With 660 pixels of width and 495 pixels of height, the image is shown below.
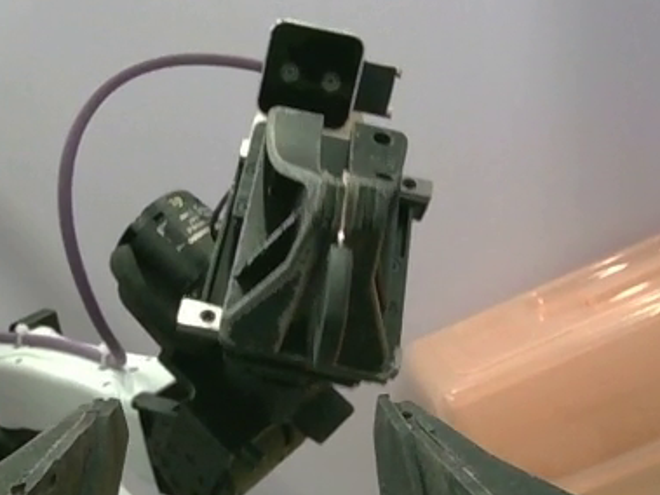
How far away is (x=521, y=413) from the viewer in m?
0.59

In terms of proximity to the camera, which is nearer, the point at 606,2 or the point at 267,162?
the point at 267,162

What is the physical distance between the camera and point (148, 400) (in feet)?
1.31

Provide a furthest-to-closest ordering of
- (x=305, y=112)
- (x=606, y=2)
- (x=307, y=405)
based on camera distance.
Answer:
(x=606, y=2) → (x=307, y=405) → (x=305, y=112)

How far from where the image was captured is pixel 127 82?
0.75m

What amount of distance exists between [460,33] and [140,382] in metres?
0.51

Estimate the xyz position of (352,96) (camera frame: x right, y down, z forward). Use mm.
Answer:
(9, -66, 334)

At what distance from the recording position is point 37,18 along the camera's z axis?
2.405 ft

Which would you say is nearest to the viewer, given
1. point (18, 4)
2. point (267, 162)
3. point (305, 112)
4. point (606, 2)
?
point (267, 162)

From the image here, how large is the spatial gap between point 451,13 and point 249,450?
21.36 inches

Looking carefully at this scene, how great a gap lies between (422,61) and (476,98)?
0.07 meters

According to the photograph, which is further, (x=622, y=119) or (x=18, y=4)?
(x=622, y=119)

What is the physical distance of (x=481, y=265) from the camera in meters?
0.79

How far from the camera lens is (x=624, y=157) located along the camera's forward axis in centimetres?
79.7

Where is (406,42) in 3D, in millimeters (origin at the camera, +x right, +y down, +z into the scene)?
(74, -204, 768)

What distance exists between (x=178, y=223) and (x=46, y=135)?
1.463 ft

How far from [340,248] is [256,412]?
19.1 cm

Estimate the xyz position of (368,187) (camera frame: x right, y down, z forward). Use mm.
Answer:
(9, -15, 197)

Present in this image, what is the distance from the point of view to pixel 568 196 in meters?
0.80

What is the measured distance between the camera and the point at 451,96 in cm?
77.7

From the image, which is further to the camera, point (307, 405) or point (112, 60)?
point (112, 60)

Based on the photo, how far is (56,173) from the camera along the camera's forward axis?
746 millimetres

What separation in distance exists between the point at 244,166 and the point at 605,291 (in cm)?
46.1
